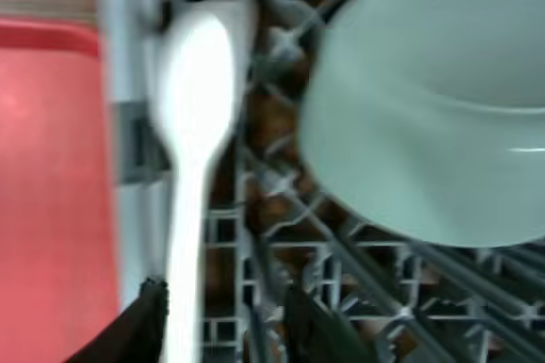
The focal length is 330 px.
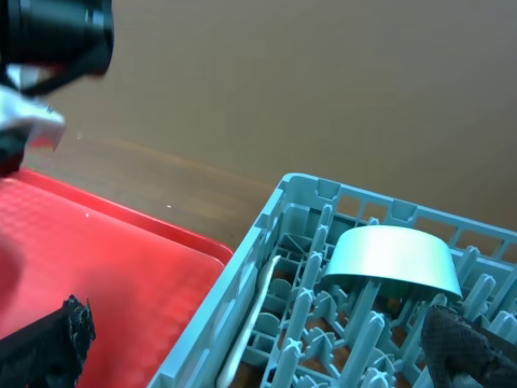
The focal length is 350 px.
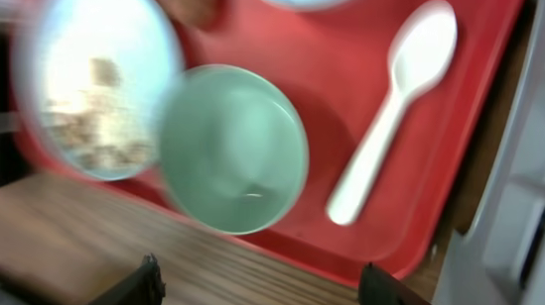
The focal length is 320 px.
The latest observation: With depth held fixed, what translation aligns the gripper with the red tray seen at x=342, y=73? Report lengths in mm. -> right 59 millimeters, up 32 millimeters
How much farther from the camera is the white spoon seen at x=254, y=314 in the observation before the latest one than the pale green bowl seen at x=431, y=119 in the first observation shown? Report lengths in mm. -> 183 millimeters
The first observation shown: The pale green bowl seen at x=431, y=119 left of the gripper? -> no
